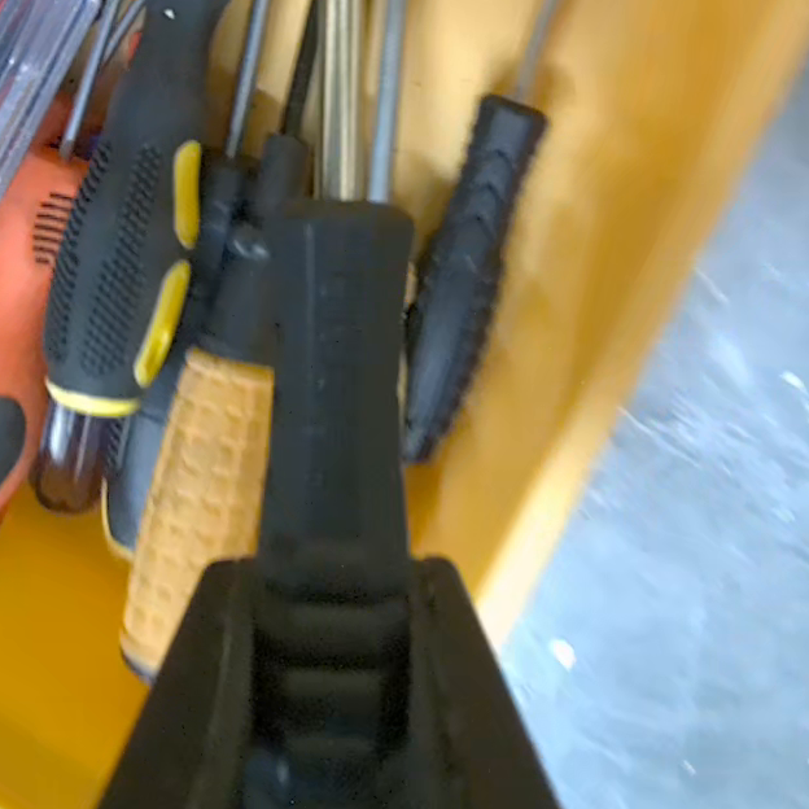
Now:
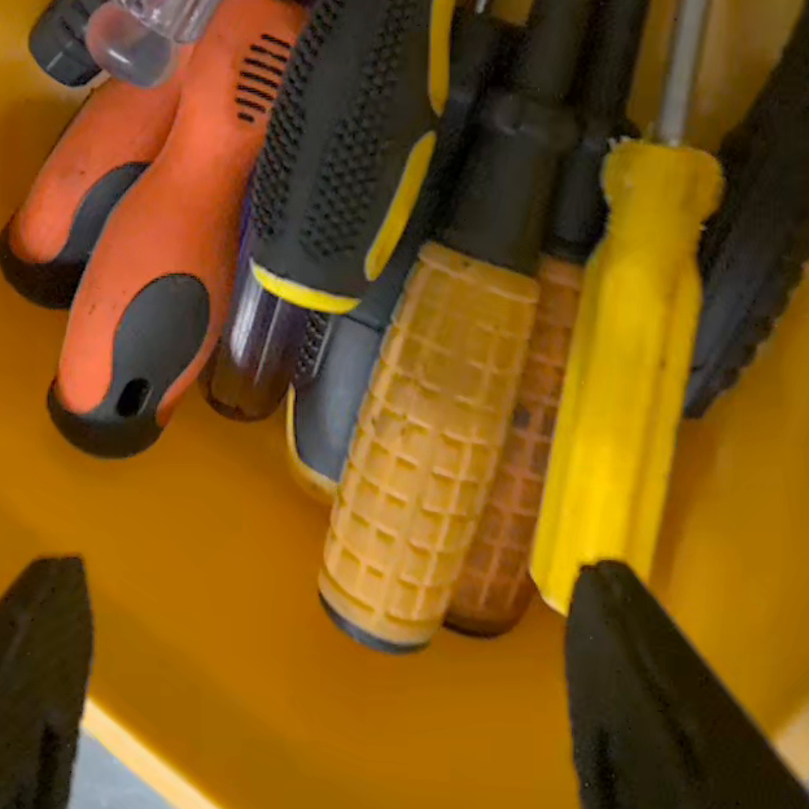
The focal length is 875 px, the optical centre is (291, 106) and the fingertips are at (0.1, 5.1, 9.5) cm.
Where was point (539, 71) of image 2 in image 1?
[268, 204]
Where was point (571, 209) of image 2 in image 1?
[310, 308]
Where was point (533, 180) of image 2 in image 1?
[265, 291]
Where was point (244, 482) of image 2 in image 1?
[70, 566]
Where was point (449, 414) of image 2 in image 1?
[208, 485]
